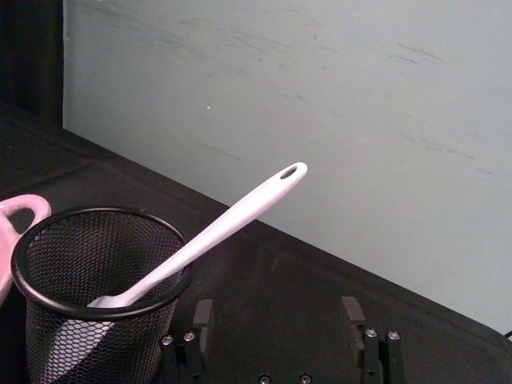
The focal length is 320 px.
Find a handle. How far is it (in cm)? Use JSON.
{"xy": [266, 195], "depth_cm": 16.6}
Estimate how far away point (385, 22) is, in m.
0.576
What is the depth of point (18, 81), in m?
0.776
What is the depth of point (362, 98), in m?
0.633
